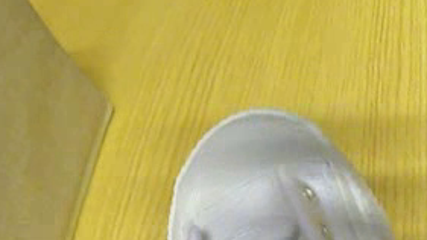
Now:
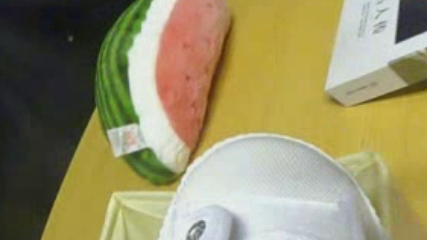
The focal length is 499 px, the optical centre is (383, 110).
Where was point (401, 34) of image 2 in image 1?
out of view
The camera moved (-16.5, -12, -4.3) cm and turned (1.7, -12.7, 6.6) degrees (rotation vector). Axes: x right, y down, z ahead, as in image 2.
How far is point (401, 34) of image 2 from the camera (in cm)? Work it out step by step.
Same point in image 1: out of view, so can't triangulate
Depth ~ 46.8 cm
